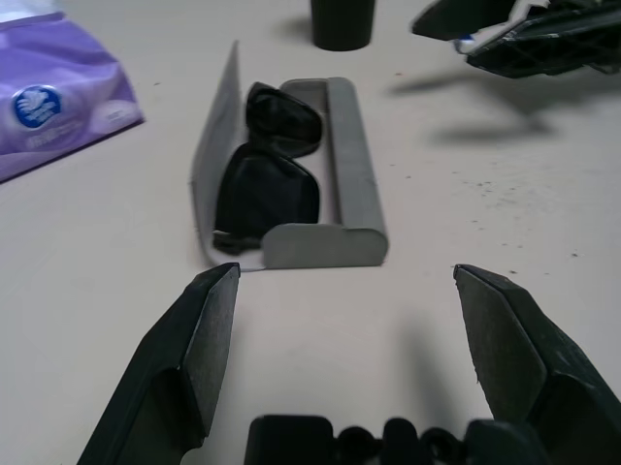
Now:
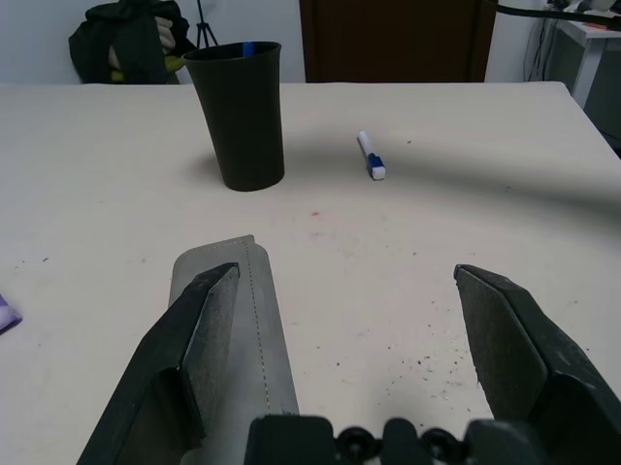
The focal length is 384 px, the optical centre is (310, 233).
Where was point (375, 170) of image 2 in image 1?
[463, 42]
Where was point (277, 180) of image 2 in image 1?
[364, 44]
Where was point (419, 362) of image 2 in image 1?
[479, 185]
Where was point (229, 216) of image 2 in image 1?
[316, 68]
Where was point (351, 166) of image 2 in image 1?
[438, 40]
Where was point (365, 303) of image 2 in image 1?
[437, 142]
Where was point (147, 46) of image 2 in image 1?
out of view
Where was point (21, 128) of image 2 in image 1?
out of view
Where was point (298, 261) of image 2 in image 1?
[379, 107]
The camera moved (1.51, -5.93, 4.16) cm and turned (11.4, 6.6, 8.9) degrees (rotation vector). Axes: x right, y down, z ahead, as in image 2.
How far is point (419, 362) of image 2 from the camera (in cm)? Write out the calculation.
Match in image 1: (479, 185)
Lens distortion: small
With the camera's turn undone = (479, 185) rotated by (-11.4, -6.6, -8.9) degrees = (424, 241)
Shift in y = 241 - 362 = -121 px
Pixels from centre = 241 - 233 = 8 px
Depth = (focal length × move down - pixels from centre × move ahead) / shift = (384 × (-5.93) - 8 × 4.16) / (-121) = (-2277.12 - 33.28) / (-121) = -2310.4 / (-121) = 19.1 cm
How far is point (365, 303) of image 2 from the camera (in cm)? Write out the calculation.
Match in image 1: (437, 142)
Lens distortion: small
With the camera's turn undone = (437, 142) rotated by (-11.4, -6.6, -8.9) degrees = (378, 207)
Shift in y = 207 - 303 = -96 px
Pixels from centre = 207 - 233 = -26 px
Depth = (focal length × move down - pixels from centre × move ahead) / shift = (384 × (-5.93) - (-26) × 4.16) / (-96) = (-2277.12 - (-108.16)) / (-96) = -2168.96 / (-96) = 22.6 cm
